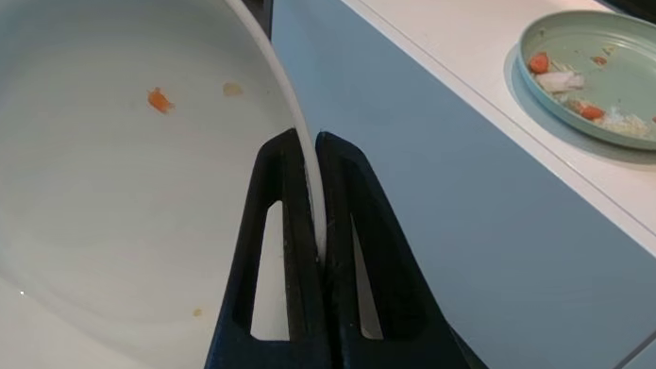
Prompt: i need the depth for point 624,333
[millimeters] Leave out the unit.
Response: 554

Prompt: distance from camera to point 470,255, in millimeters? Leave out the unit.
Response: 691

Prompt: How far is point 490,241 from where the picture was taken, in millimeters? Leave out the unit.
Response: 653

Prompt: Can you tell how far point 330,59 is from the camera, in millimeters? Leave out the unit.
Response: 758

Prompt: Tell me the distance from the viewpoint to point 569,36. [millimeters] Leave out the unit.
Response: 670

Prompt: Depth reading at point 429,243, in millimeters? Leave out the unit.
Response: 752

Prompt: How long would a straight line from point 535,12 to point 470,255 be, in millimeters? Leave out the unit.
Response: 286

